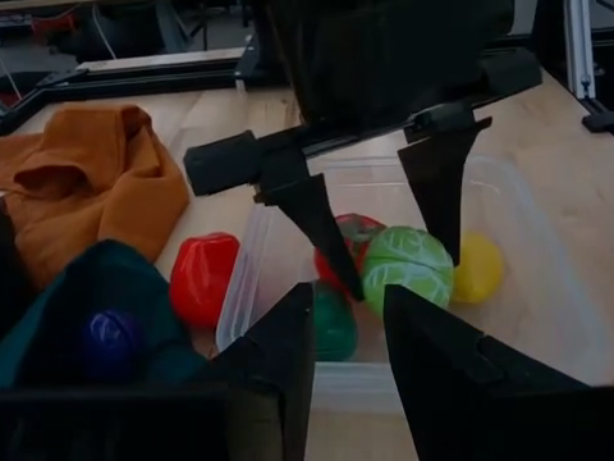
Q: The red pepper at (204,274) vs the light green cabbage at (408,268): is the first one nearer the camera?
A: No.
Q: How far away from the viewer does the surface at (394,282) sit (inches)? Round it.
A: Approximately 8 inches.
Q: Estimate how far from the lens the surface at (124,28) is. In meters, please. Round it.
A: Approximately 2.33 meters.
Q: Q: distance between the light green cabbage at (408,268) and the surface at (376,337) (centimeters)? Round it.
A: Approximately 7 centimeters.
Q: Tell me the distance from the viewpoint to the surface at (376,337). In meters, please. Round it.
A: Approximately 0.26 meters.
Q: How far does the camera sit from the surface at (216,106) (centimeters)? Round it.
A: Approximately 56 centimeters.
